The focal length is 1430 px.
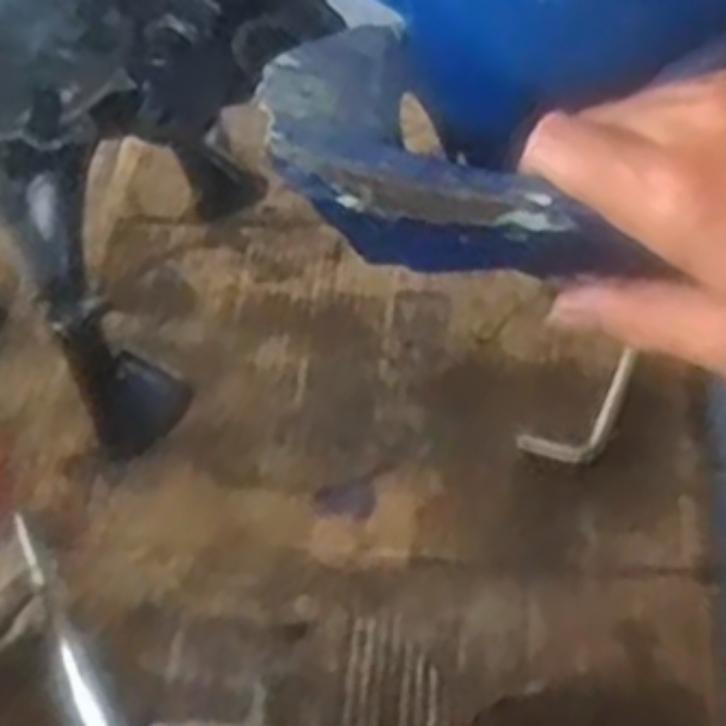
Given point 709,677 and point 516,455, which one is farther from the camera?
point 516,455

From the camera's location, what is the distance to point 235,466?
2.403 feet

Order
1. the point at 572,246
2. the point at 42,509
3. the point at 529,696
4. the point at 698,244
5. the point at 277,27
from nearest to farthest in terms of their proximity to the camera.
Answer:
1. the point at 698,244
2. the point at 572,246
3. the point at 277,27
4. the point at 529,696
5. the point at 42,509

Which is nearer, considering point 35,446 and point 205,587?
point 205,587

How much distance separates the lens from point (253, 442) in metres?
0.742

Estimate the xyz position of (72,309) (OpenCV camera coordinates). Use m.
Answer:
(-0.142, -0.026, 0.692)

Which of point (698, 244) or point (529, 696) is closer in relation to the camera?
point (698, 244)

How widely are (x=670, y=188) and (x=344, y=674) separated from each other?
331 millimetres

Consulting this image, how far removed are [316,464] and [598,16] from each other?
330mm

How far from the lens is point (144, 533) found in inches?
27.88

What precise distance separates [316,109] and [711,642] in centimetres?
34.8

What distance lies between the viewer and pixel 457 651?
652 millimetres

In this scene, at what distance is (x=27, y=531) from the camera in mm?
707

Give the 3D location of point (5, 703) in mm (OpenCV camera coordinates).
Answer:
(-162, 154, 645)

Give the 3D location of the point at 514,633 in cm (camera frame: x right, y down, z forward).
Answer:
(6.8, 12.3, 65.7)

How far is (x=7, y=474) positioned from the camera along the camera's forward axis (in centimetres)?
73.7

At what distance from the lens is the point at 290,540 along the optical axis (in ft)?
2.281

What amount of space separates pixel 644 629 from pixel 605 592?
2.6 centimetres

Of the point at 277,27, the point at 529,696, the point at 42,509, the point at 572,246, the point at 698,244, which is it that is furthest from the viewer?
the point at 42,509

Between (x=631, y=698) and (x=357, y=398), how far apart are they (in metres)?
0.220

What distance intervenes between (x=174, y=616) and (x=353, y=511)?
0.330ft

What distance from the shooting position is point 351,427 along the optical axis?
2.464ft

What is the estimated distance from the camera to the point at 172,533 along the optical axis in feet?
2.316
